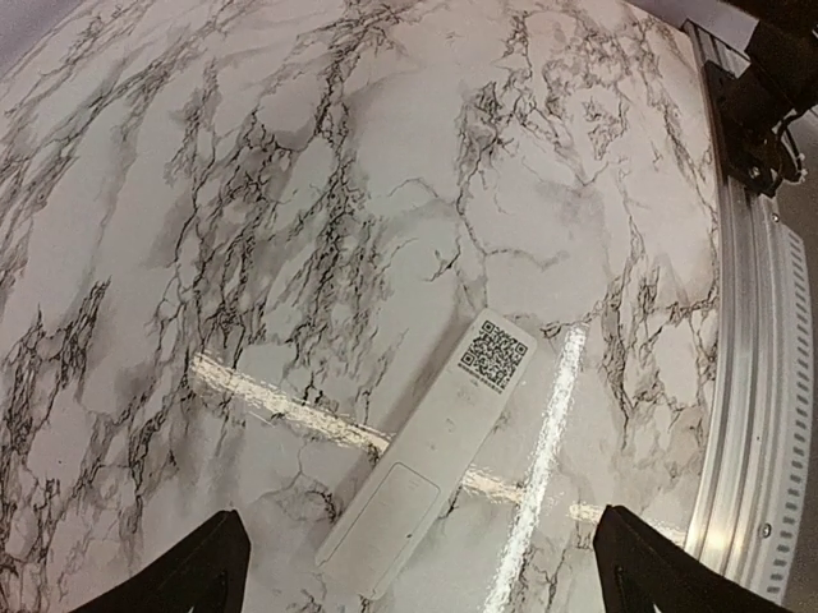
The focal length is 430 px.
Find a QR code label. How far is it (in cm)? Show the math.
Pixel: (492, 358)
Edge pixels: (472, 342), (515, 371)
Size in the image = sqrt((515 - 472)^2 + (371 - 342)^2) = 52 px
Actual size ≈ 2.6 cm
Distance from the camera = focal length * actual size / size in the image = 430 * 2.6 / 52 = 21.5 cm
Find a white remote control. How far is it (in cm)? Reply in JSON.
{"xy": [376, 535], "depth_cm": 17.1}
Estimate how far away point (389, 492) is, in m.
0.178
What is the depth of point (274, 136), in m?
0.259
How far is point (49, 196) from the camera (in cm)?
22.4
